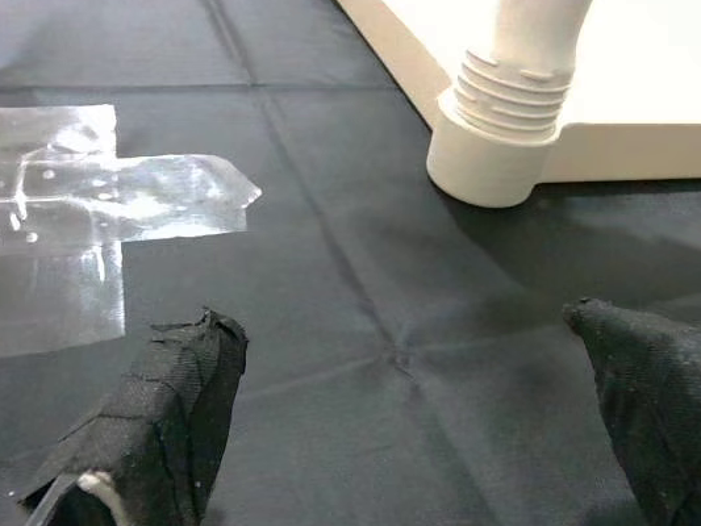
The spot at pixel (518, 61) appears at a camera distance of 8 inches.
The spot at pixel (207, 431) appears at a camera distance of 3 inches.
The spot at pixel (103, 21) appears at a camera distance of 14 inches.
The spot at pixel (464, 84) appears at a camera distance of 9 inches.
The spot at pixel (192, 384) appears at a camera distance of 3 inches.
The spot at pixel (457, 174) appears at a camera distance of 10 inches.
